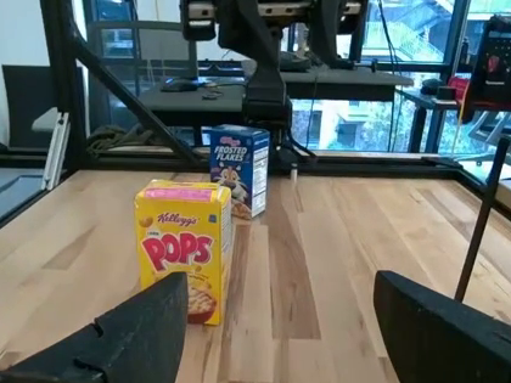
10 centimetres forward along the gripper axis — would that still leave it short of the yellow box near [183, 208]? (yes/no)
yes

how far forward along the tool axis is the blue cereal box near [239, 141] relative to the finger tips
Counting only the direction the gripper points, the blue cereal box near [239, 141] is ahead of the jaw tips by 45 centimetres.

In which direction and by how much should the end effector translate sideways to align with the yellow box near [183, 208]?
The left-right offset of the yellow box near [183, 208] with respect to the end effector is 6 centimetres to the left.

